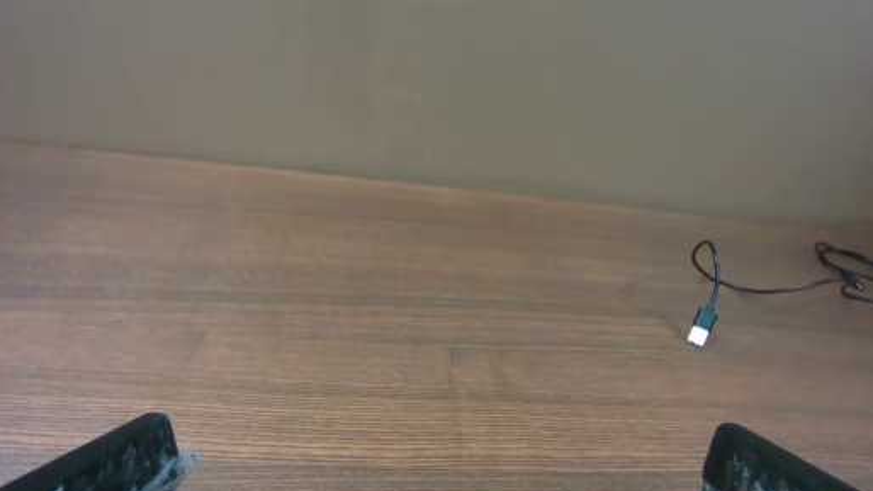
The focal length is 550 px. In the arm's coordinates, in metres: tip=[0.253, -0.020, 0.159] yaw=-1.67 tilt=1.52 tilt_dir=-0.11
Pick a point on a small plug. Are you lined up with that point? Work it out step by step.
Small plug: pixel (707, 316)
Going straight down, the gripper lands: below the picture
Offset right in the picture ~ 0.239 m
Offset up in the picture ~ 0.300 m
Picture right, in the arm's axes = (cos(yaw), sin(yaw)) = (cos(-1.67), sin(-1.67)) = (-0.099, -0.995)
Picture up, in the arm's axes = (-sin(yaw), cos(yaw)) = (0.995, -0.099)
Move = offset right * picture right + offset up * picture up = 0.239 * (-0.099, -0.995) + 0.300 * (0.995, -0.099) = (0.275, -0.268) m
Target = tip + move = (0.253, -0.020) + (0.275, -0.268) = (0.528, -0.288) m
Length of the move = sqrt(0.275**2 + (-0.268)**2) = 0.384 m
Lined up (within 0.02 m)? 0.384 >= 0.02, so no
